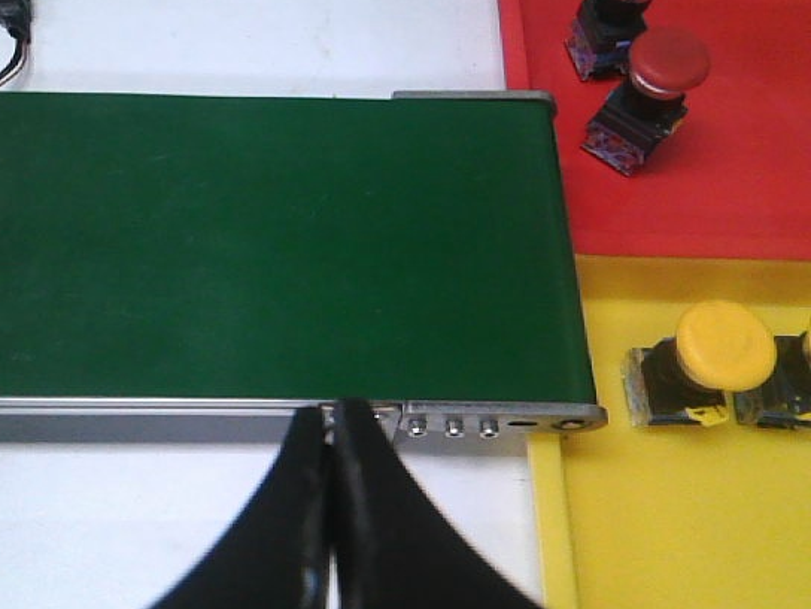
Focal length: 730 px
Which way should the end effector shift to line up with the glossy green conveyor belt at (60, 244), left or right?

Left.

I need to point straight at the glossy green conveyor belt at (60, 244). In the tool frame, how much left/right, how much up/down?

Left: 11.9 cm; down: 3.3 cm.

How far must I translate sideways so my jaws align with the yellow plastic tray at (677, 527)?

Right: 15.0 cm.

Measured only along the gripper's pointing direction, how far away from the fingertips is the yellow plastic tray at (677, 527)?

About 16.9 cm.

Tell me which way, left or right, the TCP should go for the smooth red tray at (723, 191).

Right.

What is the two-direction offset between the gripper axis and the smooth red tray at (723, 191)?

Right: 21.2 cm; down: 3.7 cm.

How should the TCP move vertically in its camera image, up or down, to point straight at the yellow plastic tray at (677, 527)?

Down.

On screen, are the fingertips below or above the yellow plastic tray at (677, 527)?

Above.

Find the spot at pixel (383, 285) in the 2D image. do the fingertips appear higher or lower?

Lower.

